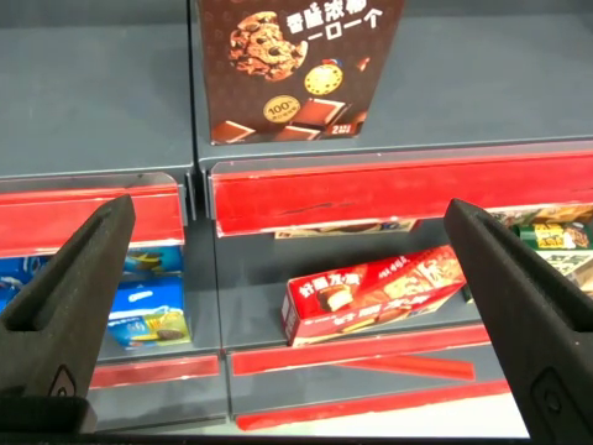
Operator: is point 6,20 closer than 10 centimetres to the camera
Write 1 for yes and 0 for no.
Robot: 0
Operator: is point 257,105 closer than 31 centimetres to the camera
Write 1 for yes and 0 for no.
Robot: 1
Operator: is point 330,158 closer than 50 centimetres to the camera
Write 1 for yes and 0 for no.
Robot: 1
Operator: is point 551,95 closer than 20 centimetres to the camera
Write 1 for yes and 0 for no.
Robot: 0
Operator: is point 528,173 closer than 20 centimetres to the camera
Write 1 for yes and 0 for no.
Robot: 0
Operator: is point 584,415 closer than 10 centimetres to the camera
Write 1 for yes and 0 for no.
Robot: 1
